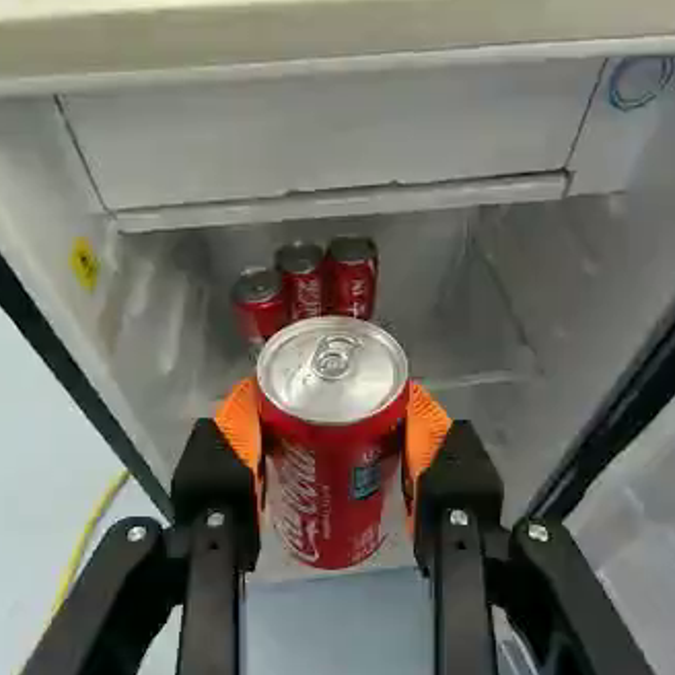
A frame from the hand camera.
Input: Down or up: in the picture, where is the upright red can at column 334, row 470 compared with the fridge at column 338, row 15? Format: JSON
Output: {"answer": "down"}
Input: Is the upright red can at column 334, row 470 too broad to fit between fingers with a 90mm opening? Format: JSON
Output: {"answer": false}
